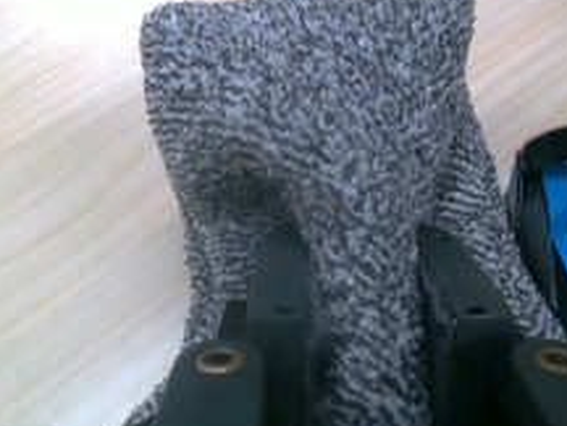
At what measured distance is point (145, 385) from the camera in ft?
0.493

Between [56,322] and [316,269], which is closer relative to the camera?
[316,269]

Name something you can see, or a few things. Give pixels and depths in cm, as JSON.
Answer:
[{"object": "grey sock", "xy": [334, 143], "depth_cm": 7.8}]

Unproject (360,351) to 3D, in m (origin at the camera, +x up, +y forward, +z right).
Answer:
(-0.018, 0.073, 0.010)

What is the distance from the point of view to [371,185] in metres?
0.078

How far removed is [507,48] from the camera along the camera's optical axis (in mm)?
205

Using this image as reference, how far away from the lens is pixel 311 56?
0.272 ft

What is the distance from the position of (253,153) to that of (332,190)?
0.013 m

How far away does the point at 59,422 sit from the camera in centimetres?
14.6

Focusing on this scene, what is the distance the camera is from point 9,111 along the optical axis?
18.9 cm

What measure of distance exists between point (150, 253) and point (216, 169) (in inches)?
3.36

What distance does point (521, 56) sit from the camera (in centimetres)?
20.4

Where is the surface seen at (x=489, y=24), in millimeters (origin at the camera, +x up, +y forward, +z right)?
(69, 210, 76)

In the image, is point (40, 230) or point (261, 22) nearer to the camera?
point (261, 22)

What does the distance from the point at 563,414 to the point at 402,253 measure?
30 millimetres

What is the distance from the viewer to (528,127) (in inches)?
7.47

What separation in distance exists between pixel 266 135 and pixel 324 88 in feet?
0.035

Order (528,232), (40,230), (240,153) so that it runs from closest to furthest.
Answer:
1. (240,153)
2. (528,232)
3. (40,230)
